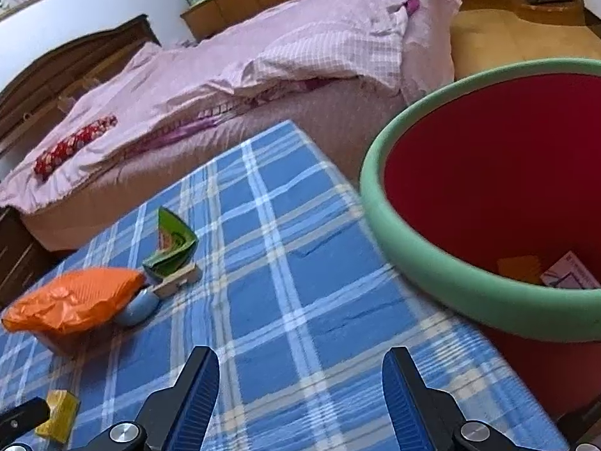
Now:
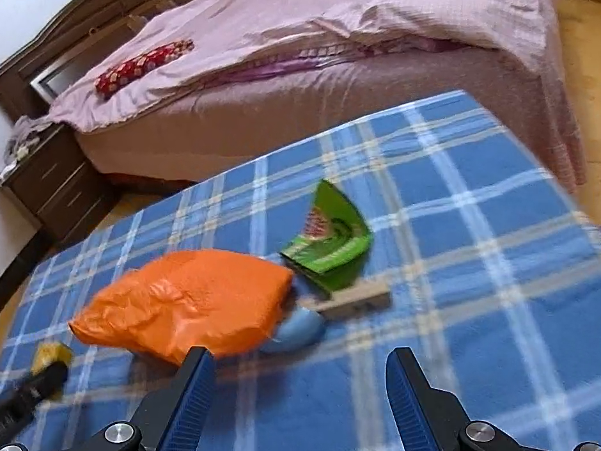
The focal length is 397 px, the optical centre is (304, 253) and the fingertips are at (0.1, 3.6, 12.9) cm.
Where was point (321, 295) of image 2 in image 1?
[158, 282]
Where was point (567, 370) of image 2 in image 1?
[308, 293]
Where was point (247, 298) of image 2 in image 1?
[107, 288]
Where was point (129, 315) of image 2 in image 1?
[36, 308]
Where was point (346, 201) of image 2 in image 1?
[176, 219]
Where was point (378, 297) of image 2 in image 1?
[189, 273]
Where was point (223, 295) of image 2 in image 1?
[93, 289]
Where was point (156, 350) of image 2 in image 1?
[50, 325]
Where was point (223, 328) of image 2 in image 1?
[89, 306]
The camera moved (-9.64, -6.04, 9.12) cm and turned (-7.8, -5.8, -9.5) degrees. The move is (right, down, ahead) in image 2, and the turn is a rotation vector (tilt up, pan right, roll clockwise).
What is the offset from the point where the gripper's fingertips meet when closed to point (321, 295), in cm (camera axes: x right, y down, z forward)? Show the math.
Same point in image 1: (158, 282)
Lens distortion: too large to triangulate
Estimated depth ≈ 23.7 cm
Right of the camera = (x − centre x) × depth / focal length = (321 − 304) × 23.7 / 397 = 1.0 cm
Down from the camera = (y − centre y) × depth / focal length = (295 − 253) × 23.7 / 397 = 2.5 cm
From the fingertips = (right, down, depth) − fingertips = (1.0, 2.5, 23.7) − (0.1, 3.6, 12.9) = (0.9, -1.1, 10.8) cm
Between the fingers? no
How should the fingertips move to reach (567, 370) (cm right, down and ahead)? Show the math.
Same point in image 1: (308, 293)
Lens distortion: too large to triangulate
Estimated depth ≈ 14.7 cm
Right of the camera ≈ 12.1 cm
Down from the camera ≈ 5.4 cm
From the fingertips = (right, down, depth) − fingertips = (12.1, 5.4, 14.7) − (0.1, 3.6, 12.9) = (12.0, 1.8, 1.8) cm
Between the fingers? no
